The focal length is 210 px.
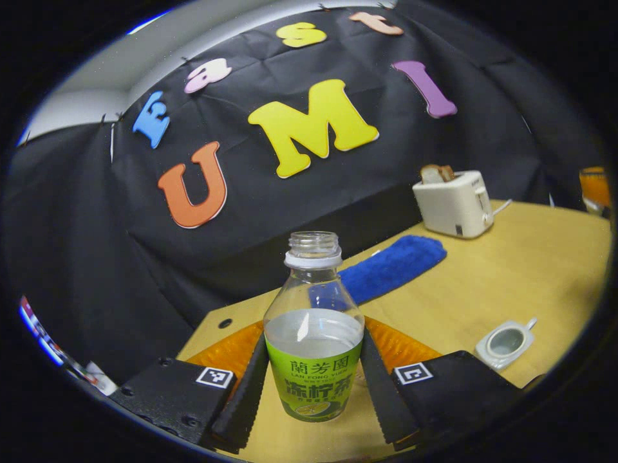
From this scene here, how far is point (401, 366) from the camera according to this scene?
6.8 centimetres

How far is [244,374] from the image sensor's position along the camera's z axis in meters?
0.069

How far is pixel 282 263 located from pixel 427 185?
0.485 m

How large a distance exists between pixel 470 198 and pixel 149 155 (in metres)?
1.061

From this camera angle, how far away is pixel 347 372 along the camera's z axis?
9.4 cm

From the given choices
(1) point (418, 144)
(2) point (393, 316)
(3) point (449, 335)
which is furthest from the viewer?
(1) point (418, 144)

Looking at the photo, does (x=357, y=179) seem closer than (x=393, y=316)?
No

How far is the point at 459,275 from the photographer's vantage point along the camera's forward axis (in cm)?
31.1

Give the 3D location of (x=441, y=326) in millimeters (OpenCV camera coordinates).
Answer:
(201, 162, 228)

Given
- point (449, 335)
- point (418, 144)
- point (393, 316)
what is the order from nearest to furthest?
point (449, 335), point (393, 316), point (418, 144)

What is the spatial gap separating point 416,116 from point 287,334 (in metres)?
0.683

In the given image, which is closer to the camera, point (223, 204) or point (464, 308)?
point (464, 308)

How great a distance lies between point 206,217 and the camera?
0.591 metres

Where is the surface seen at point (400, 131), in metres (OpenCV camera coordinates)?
(0.262, -0.329, 0.481)

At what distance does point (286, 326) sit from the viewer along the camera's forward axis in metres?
0.096

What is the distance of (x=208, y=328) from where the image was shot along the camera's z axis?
19.84 inches

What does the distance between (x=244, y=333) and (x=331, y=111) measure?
1.947 feet

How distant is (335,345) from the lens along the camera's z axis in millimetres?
90

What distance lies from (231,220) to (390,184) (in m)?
0.477

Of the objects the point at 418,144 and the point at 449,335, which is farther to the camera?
the point at 418,144

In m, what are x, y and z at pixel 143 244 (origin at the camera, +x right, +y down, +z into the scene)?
(-0.645, 0.056, 0.603)

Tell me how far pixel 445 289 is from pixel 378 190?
341 mm

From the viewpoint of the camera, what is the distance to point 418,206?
0.551 meters
